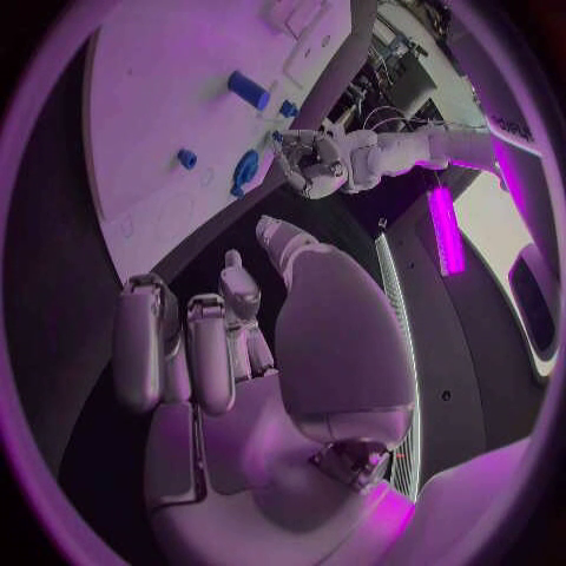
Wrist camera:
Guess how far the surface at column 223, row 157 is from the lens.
About 0.188 m.

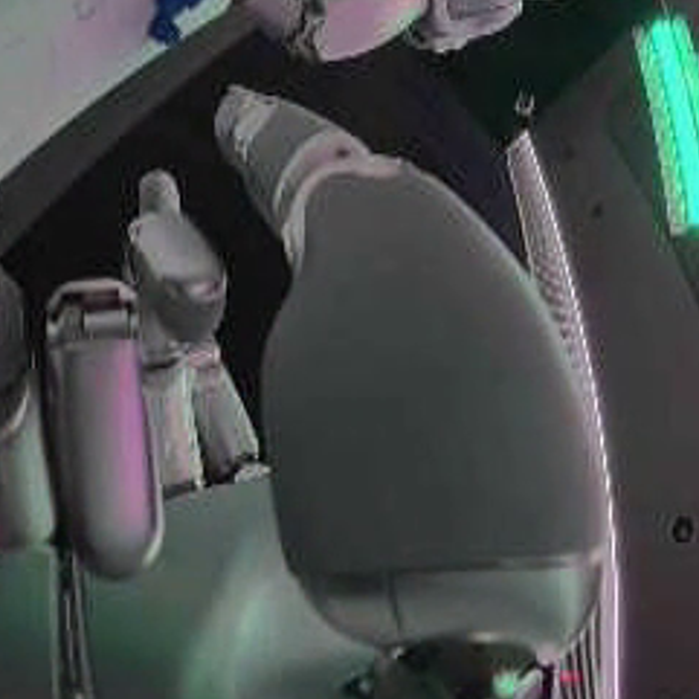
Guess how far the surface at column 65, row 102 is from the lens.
About 0.180 m.

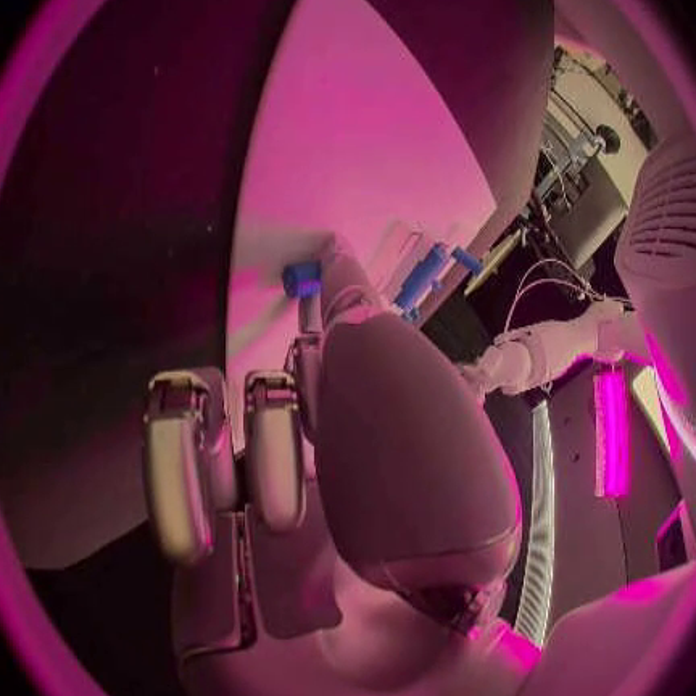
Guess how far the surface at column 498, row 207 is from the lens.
About 0.300 m.

